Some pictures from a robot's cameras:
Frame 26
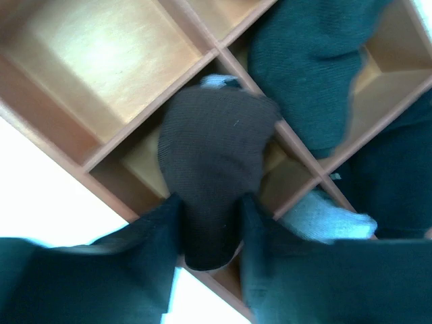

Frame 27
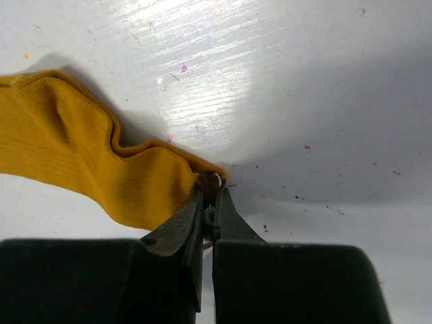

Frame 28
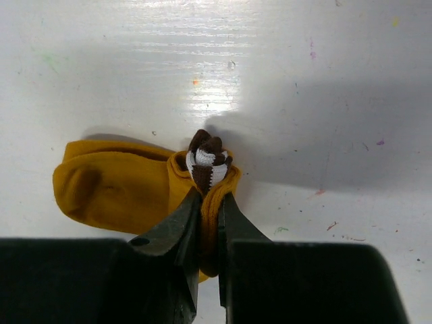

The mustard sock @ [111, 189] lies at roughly 0.181 metres from the camera.
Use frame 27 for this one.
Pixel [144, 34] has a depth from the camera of 0.118 metres.
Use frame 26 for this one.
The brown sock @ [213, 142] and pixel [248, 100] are 0.023 metres apart.
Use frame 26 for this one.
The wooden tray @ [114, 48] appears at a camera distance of 0.147 metres.
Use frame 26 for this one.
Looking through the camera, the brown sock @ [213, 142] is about 0.113 metres away.
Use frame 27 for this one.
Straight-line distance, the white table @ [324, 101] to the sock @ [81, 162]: 0.150 metres.
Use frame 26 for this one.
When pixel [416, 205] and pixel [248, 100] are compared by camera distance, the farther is pixel [416, 205].
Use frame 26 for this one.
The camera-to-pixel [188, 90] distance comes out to 0.115 metres.
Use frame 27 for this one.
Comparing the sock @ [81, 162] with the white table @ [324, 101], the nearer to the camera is the white table.
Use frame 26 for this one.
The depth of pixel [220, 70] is 0.123 metres.
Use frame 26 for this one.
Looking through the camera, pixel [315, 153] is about 0.141 metres away.
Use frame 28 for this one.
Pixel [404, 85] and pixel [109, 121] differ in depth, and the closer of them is pixel [404, 85].
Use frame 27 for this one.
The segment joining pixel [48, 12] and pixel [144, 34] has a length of 0.052 metres.
